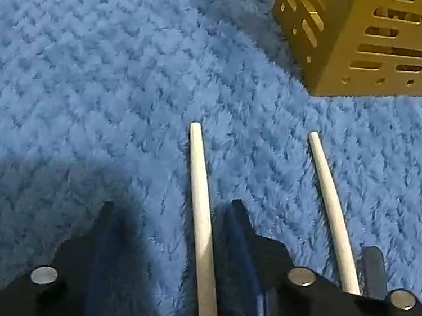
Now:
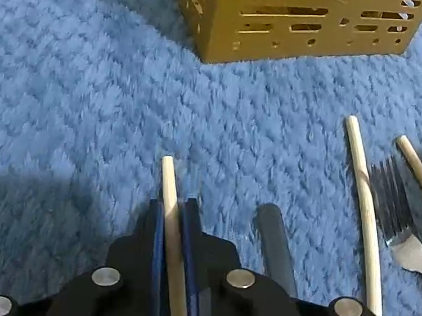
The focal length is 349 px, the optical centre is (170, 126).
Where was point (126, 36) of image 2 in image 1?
[235, 58]
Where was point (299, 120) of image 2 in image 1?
[398, 162]
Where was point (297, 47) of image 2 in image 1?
[398, 86]
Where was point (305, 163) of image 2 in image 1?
[403, 207]
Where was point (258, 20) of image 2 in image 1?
[370, 58]
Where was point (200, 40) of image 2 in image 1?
[309, 71]
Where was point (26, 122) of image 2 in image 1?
[131, 142]
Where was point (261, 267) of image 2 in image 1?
hidden
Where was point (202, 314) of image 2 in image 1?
on the gripper
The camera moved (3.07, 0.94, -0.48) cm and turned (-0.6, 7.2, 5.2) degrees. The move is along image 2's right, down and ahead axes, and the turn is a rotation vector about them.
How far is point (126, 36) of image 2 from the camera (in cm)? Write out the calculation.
In image 1: (235, 58)
Lens distortion: small
Without the rotation = (235, 58) rotated by (0.6, -7.2, -5.2) degrees = (184, 52)
Shift in x = 184 − 126 = 58 px
Pixels from centre = 184 − 170 = 14 px
Depth = (focal length × move right − pixels from centre × move ahead) / shift = (349 × 3.07 − 14 × (-0.48)) / 58 = (1071.43 − (-6.72)) / 58 = 1078.15 / 58 = 18.6 cm
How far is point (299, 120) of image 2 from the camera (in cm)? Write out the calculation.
In image 1: (398, 162)
Lens distortion: too large to triangulate
Estimated depth ≈ 15.7 cm
